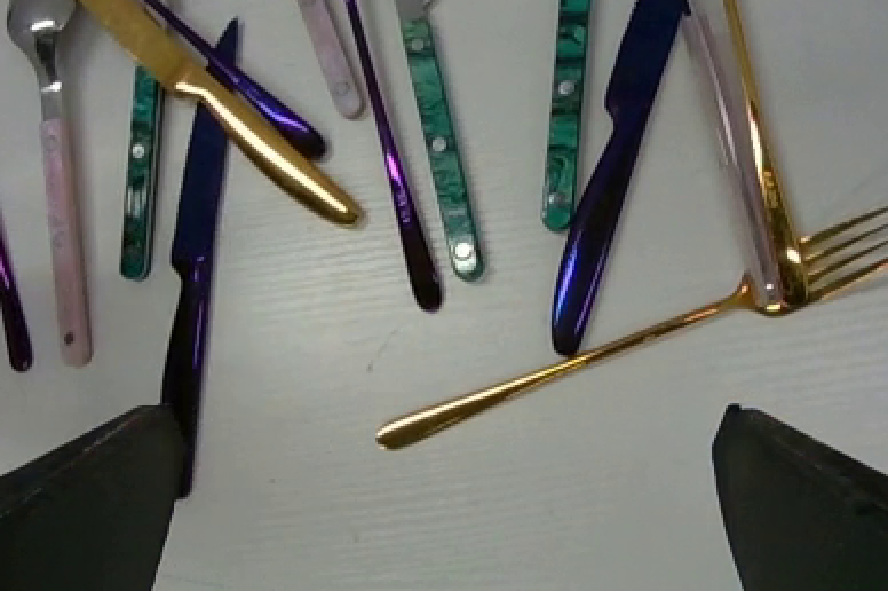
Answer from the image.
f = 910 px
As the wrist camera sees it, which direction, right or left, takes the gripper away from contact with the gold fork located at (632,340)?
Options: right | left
left

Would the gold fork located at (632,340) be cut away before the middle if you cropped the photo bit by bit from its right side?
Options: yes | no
yes

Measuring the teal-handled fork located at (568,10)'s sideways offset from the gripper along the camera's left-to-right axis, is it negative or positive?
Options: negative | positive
positive

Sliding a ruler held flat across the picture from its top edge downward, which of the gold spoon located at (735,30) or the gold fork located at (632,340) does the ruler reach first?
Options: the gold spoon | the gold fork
the gold spoon

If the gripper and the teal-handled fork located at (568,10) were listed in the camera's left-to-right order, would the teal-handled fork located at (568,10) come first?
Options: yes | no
no

